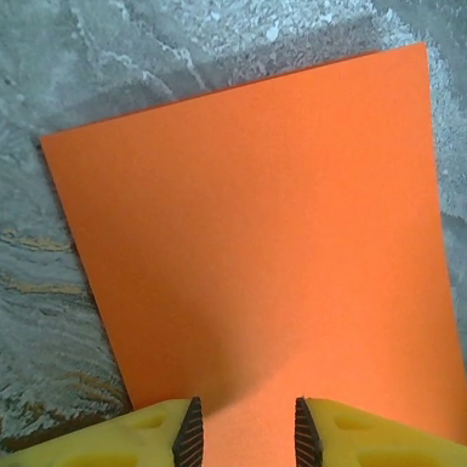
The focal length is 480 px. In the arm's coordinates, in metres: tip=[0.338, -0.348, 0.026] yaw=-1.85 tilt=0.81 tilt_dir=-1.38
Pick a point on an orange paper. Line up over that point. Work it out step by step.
Orange paper: pixel (255, 221)
Where the gripper would land: (218, 409)
Error right in the picture ≈ 0.008 m
Error up in the picture ≈ 0.039 m
Picture right, in the arm's axes = (cos(yaw), sin(yaw)) = (cos(-1.85), sin(-1.85)) = (-0.276, -0.961)
Picture up, in the arm's axes = (-sin(yaw), cos(yaw)) = (0.961, -0.276)
Move = error right × picture right + error up × picture up = 0.008 × (-0.276, -0.961) + 0.039 × (0.961, -0.276) = (0.035, -0.018) m
New position = tip + move = (0.338, -0.348) + (0.035, -0.018) = (0.373, -0.366) m
Distance to move = √(0.035² + (-0.018)²) = 0.039 m
Lined up already (within 0.02 m)? 0.039 ≥ 0.02, so no
